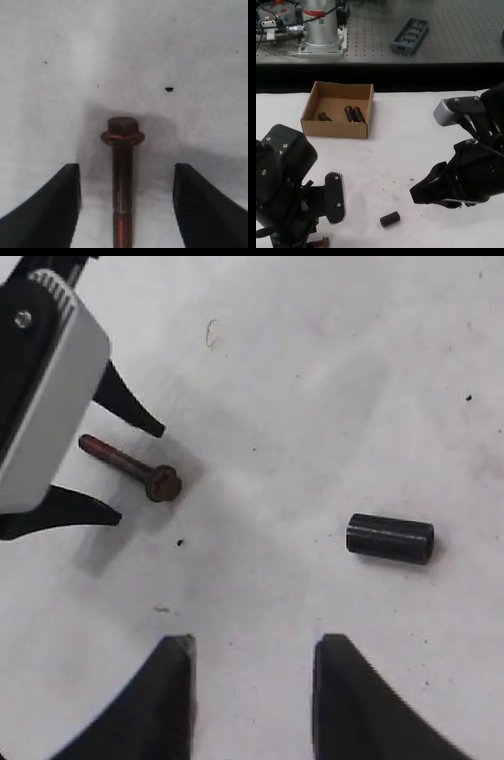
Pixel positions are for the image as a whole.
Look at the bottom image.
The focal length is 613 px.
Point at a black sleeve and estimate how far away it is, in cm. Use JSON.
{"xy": [392, 540], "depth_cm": 25.6}
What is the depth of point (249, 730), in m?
0.280
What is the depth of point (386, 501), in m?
0.276
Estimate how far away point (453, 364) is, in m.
0.276
